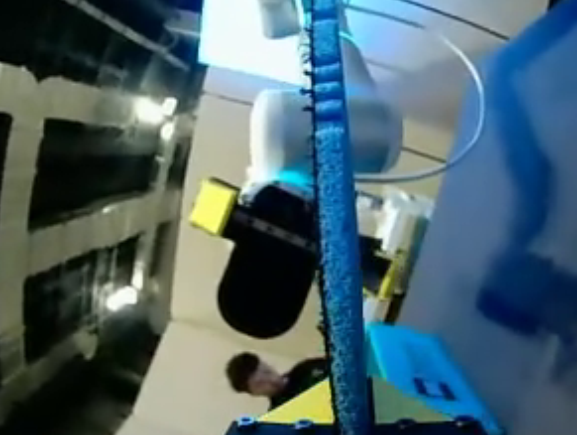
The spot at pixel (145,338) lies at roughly 552.4 centimetres from the camera.
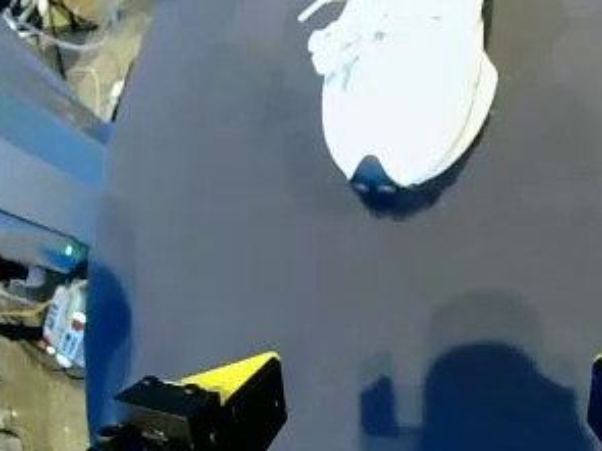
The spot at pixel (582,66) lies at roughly 23.6 centimetres from the camera.
